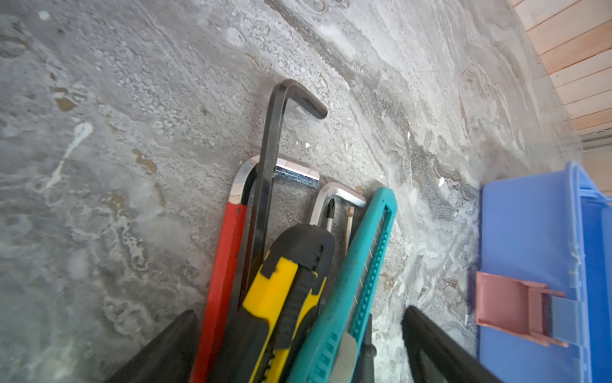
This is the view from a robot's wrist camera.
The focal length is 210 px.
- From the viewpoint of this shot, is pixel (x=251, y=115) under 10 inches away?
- yes
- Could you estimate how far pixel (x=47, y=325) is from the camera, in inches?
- 3.2 inches
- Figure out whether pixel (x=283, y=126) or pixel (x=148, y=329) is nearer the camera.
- pixel (x=148, y=329)
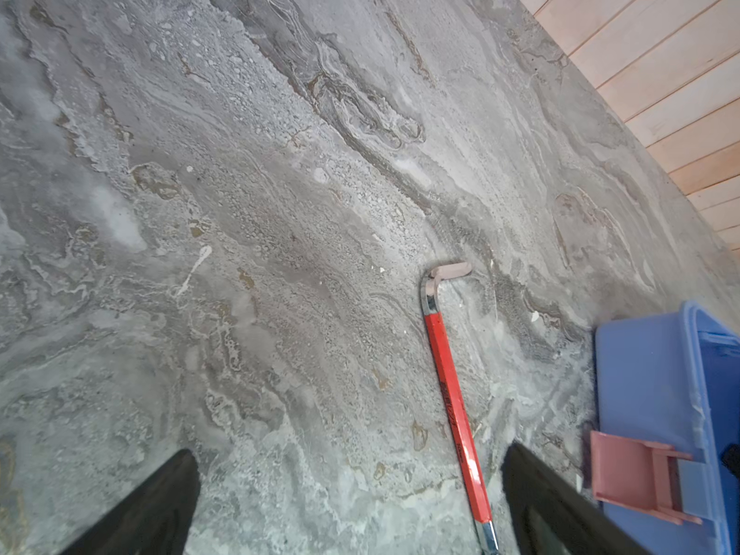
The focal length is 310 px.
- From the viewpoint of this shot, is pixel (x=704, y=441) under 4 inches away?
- no
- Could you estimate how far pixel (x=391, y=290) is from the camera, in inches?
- 8.4 inches
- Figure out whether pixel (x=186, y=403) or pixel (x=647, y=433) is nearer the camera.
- pixel (x=186, y=403)
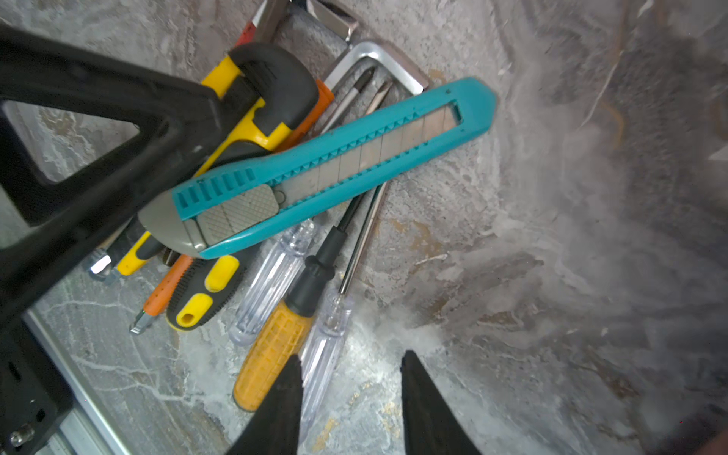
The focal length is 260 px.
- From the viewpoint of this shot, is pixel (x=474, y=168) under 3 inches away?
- no
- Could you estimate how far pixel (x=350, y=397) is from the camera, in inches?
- 5.3 inches
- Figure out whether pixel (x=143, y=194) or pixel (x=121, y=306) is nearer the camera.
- pixel (x=143, y=194)
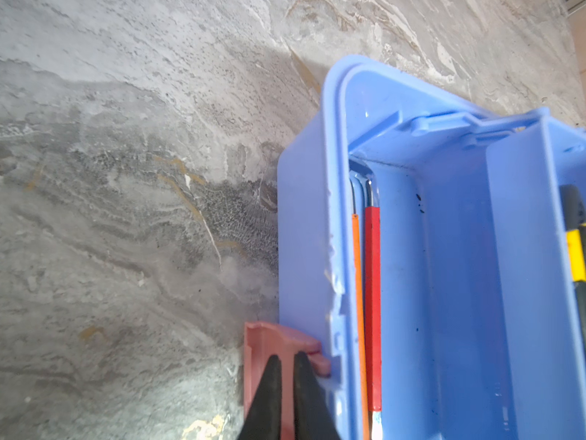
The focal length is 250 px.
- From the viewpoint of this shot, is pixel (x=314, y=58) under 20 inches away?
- yes
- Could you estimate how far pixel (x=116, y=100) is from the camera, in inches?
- 5.0 inches
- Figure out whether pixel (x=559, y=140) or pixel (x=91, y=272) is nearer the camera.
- pixel (x=91, y=272)
